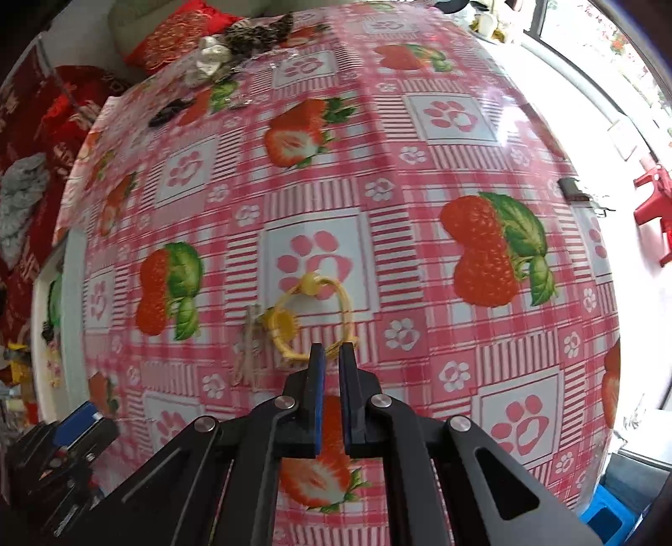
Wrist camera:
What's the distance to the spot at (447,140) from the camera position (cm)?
16 cm.
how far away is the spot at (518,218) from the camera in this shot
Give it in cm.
14 cm.
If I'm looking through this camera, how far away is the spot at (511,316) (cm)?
13 cm.
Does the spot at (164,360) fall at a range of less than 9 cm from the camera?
No.
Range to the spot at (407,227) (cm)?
15 cm.
